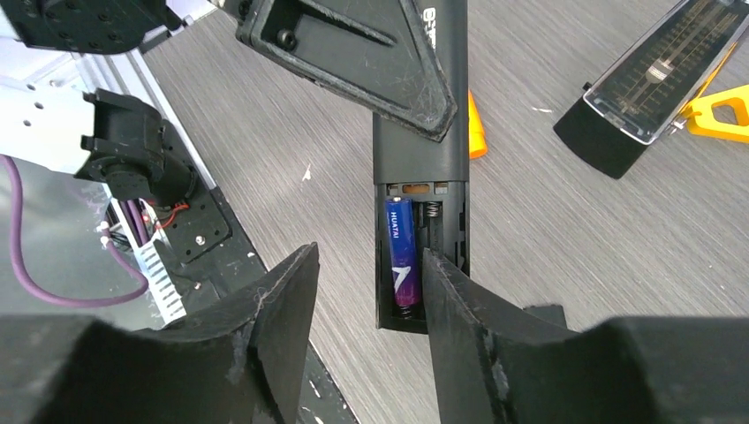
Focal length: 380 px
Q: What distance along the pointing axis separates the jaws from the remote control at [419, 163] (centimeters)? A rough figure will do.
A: Approximately 3 centimeters.
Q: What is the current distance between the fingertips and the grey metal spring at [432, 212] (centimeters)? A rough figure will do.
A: approx 3 centimeters
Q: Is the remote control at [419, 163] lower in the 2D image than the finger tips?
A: No.
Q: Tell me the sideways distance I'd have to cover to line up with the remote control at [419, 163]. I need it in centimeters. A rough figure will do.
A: Looks like 2 centimeters to the right.
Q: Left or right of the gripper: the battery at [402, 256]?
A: Should be right.
